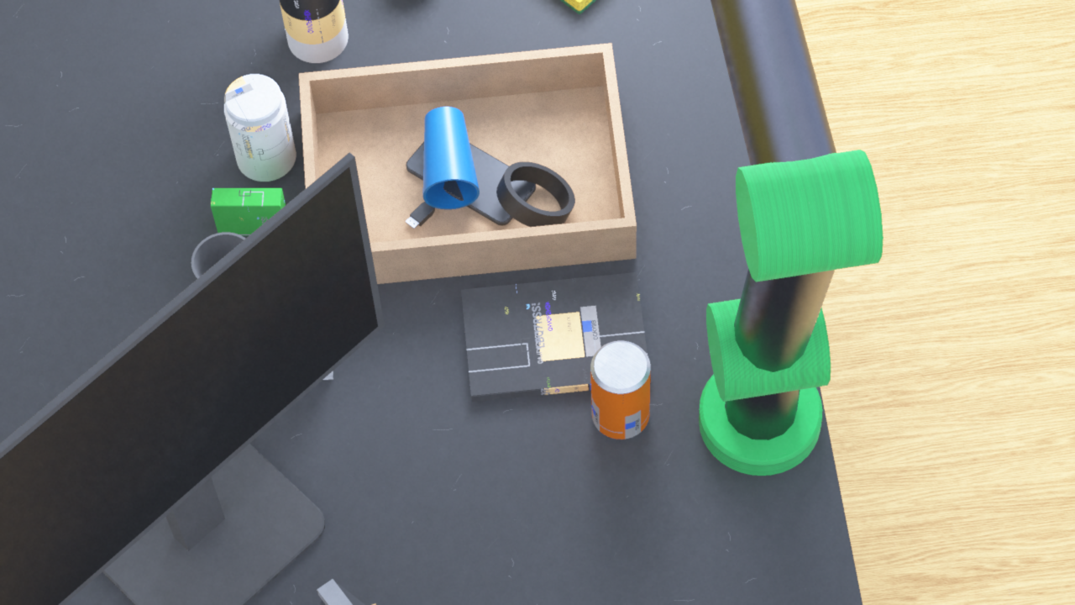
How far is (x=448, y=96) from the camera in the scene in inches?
119.08

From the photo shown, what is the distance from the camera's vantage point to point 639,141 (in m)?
3.000

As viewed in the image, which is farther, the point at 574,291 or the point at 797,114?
the point at 574,291

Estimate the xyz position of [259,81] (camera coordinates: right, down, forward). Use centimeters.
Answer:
(-32.8, -25.9, 289.6)

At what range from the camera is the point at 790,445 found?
2753 millimetres

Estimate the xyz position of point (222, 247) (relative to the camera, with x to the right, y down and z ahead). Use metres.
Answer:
(-0.367, -0.064, 2.863)

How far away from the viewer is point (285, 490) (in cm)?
277.3

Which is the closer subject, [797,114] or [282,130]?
[797,114]

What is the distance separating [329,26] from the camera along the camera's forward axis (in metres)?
3.017

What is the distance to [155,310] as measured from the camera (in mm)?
2904

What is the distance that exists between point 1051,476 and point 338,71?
121.2cm

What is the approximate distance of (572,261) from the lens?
2911 mm

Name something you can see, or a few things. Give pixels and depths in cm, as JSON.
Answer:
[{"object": "can", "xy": [621, 390], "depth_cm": 269.7}]

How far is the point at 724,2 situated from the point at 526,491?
26.05 inches

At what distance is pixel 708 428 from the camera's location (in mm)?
2767

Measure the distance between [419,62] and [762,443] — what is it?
2.088ft

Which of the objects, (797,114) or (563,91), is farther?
(563,91)

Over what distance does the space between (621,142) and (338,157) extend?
0.353 meters
